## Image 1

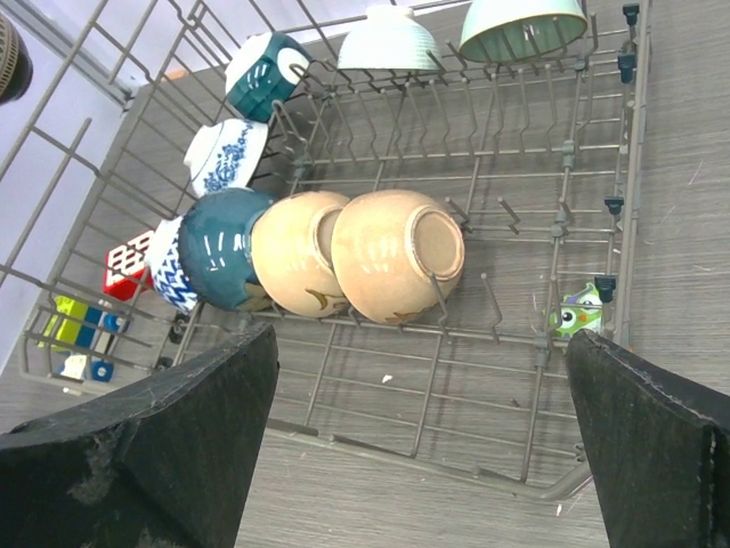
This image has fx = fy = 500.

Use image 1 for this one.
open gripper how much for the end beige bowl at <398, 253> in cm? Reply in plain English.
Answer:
Somewhere near 10.3 cm.
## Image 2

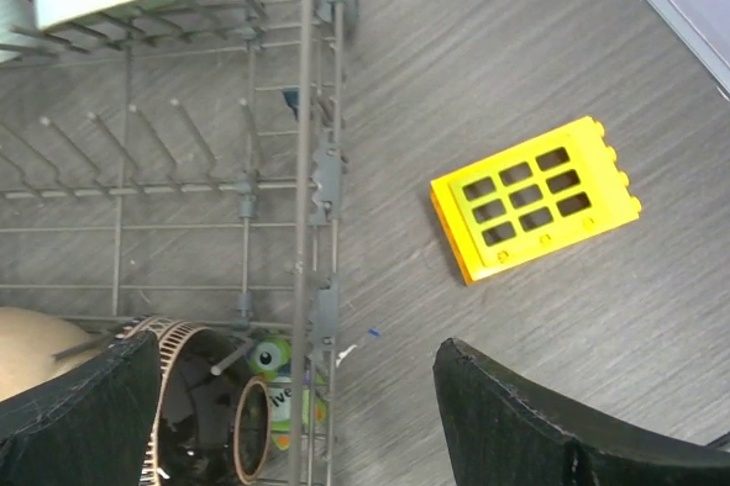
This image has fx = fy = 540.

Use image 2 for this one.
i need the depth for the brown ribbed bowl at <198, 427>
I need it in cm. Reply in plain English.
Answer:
23.2 cm.
